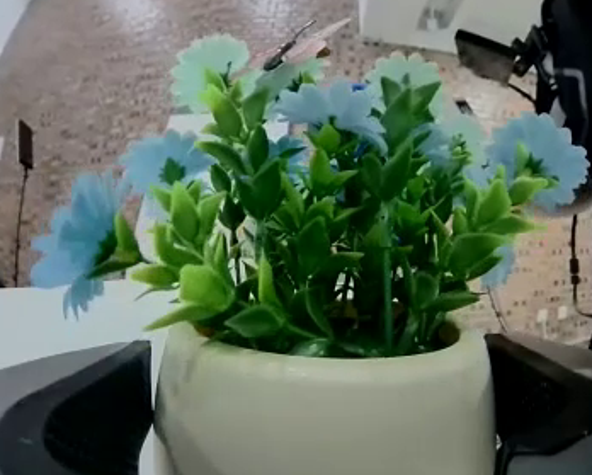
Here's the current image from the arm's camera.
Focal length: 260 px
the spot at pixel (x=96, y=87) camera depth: 1.872 m
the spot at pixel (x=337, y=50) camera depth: 1.662 m
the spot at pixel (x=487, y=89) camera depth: 1.528 m
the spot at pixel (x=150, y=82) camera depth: 1.807 m
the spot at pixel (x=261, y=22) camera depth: 1.743 m
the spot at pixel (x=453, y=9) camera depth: 1.395 m
